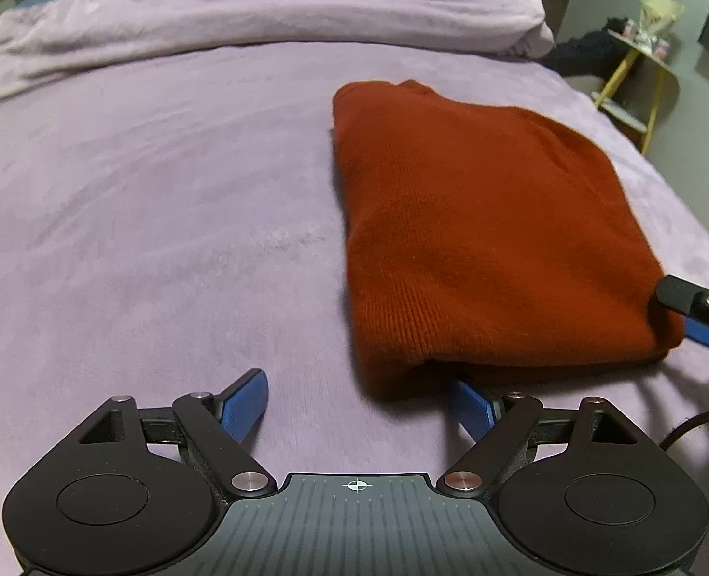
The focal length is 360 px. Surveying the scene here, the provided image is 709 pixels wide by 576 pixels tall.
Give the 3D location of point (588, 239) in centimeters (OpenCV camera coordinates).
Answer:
(12.6, -2.6, 16.4)

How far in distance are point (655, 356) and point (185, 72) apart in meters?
0.586

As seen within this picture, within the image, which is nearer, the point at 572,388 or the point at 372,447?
the point at 372,447

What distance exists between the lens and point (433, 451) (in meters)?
0.140

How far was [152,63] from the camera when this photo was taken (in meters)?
0.423

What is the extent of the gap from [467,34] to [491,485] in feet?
2.337

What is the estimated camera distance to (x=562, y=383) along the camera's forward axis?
16.2 centimetres

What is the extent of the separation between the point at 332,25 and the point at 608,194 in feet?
1.629

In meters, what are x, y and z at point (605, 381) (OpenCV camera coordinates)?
(0.144, 0.054, 0.166)

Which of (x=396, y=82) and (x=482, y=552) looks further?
(x=396, y=82)

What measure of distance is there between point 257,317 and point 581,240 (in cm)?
17.3

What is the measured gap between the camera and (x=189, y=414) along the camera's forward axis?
0.278 ft

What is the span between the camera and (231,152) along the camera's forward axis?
0.265 metres

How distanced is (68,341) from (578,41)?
8.419ft

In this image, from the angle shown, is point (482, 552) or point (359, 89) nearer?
point (482, 552)

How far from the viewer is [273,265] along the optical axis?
19.6 centimetres

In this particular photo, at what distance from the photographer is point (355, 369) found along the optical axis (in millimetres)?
163

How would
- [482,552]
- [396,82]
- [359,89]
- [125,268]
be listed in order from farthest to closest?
[396,82], [359,89], [125,268], [482,552]

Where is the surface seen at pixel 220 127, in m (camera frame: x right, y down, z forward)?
(-0.122, -0.146, 0.290)

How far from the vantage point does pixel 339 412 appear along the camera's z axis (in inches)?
5.86

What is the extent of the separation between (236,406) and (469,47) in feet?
2.350

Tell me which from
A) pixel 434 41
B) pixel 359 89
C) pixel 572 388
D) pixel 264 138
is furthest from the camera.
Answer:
pixel 434 41

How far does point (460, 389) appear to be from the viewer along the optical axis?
129 mm
